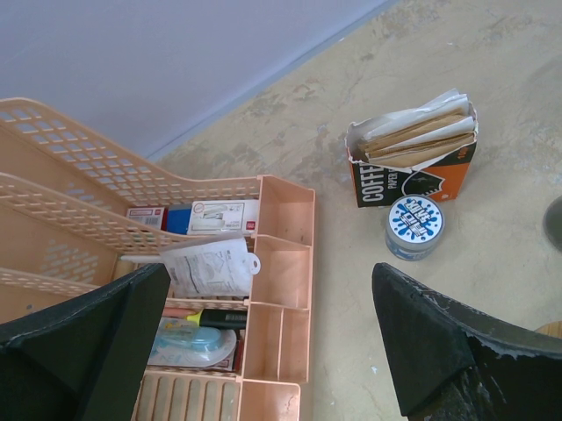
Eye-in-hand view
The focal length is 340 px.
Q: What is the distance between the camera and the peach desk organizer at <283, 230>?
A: Approx. 50.5 centimetres
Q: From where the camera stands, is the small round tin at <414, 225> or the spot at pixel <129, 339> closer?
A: The spot at pixel <129, 339>
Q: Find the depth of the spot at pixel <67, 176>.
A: Approx. 45.1 centimetres
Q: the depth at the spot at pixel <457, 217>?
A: Approx. 45.6 centimetres
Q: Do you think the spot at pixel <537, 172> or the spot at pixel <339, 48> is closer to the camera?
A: The spot at pixel <537, 172>
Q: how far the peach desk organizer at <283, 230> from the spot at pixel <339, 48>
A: Approx. 35.9 centimetres
